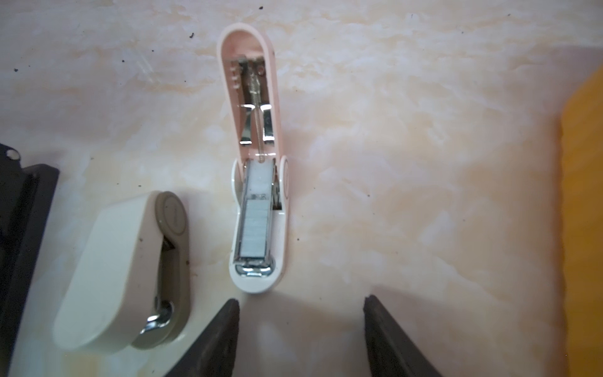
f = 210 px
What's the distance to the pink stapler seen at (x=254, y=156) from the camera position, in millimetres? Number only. 114
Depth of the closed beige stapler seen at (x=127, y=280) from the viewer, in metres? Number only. 0.075
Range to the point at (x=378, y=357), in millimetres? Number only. 78
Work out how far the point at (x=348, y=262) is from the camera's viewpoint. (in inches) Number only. 4.3
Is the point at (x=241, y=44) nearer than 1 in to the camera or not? no
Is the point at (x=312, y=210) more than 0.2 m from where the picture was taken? no
